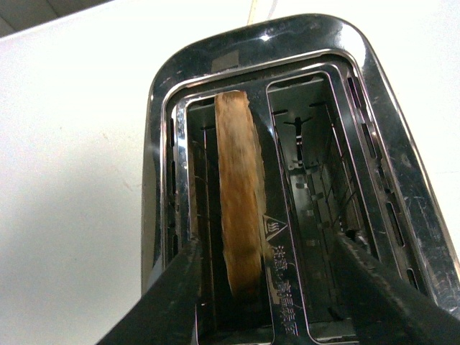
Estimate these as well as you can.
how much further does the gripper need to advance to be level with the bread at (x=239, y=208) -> 2.6 centimetres or so.
